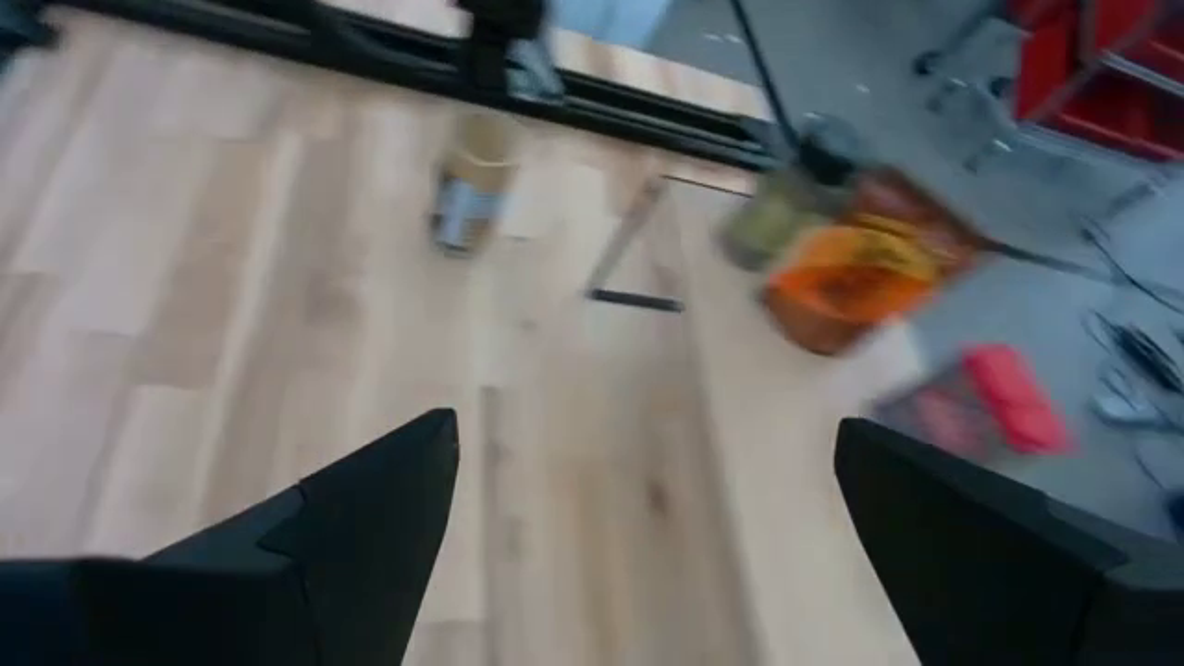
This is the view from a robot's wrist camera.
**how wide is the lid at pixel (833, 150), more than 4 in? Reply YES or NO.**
NO.

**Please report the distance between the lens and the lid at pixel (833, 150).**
About 34.4 cm.

